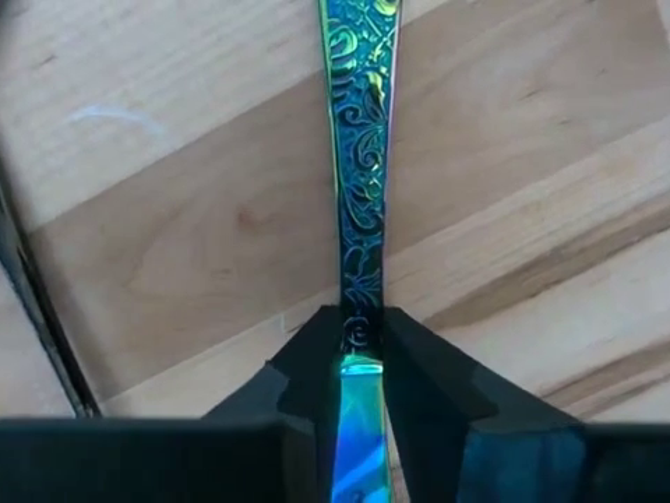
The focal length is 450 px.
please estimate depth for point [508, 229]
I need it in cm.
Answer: 10.7 cm
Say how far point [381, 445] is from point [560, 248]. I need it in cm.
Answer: 6.4 cm
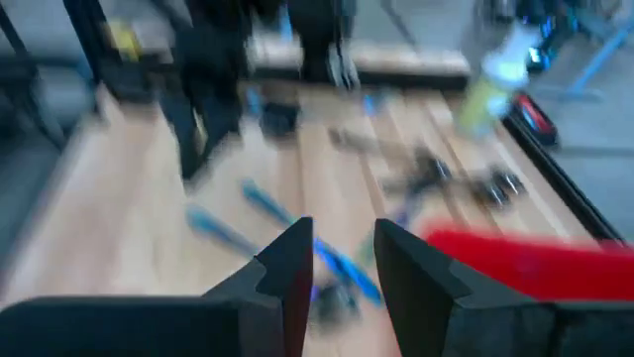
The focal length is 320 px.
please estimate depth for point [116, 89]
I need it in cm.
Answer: 30.1 cm
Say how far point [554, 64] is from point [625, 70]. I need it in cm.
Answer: 83.2 cm
